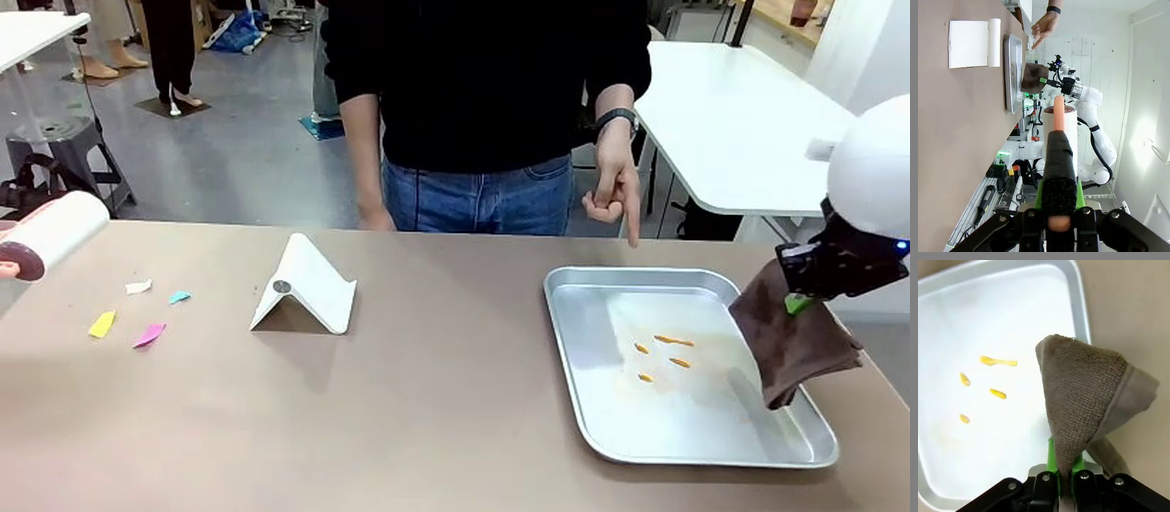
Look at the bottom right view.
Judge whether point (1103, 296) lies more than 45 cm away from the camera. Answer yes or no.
No

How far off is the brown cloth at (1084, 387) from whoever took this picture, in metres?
I'd estimate 0.107 m.

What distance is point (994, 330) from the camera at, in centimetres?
Approximately 28.8 cm.

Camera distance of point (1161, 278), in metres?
Roughly 0.258 m.

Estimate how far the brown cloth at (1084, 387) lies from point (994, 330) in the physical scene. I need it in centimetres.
My estimate is 21.4 cm.

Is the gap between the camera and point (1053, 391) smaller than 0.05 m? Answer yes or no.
No

